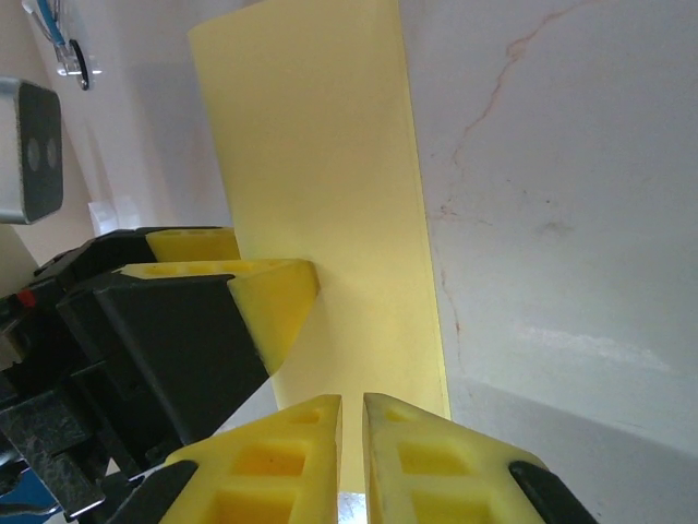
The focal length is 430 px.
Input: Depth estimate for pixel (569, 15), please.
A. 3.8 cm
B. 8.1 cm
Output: B.
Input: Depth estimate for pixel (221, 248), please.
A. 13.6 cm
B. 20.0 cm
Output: B.
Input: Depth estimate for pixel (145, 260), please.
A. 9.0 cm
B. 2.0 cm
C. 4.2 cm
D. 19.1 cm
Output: D.
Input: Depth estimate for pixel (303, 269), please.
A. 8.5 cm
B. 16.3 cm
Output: B.
